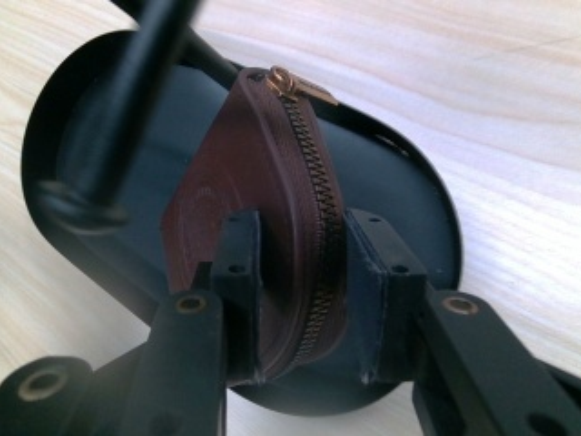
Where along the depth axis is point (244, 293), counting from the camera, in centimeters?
approximately 7.5 centimeters

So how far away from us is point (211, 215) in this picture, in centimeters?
approximately 14.0 centimeters

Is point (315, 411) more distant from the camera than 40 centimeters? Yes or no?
no

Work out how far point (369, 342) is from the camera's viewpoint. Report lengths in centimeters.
approximately 8.4 centimeters

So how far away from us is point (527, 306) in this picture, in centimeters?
approximately 18.7 centimeters

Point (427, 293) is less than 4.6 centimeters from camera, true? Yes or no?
no

